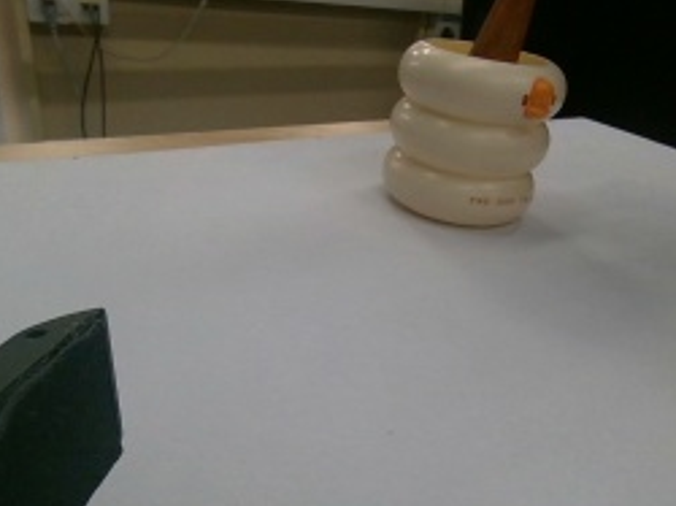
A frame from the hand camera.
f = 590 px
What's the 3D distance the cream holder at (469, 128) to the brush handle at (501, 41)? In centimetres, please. About 6 cm.
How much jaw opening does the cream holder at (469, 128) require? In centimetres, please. roughly 9 cm
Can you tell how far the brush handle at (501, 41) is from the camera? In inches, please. Roughly 14 in.
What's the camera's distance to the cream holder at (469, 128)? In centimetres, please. It's about 34 cm away.
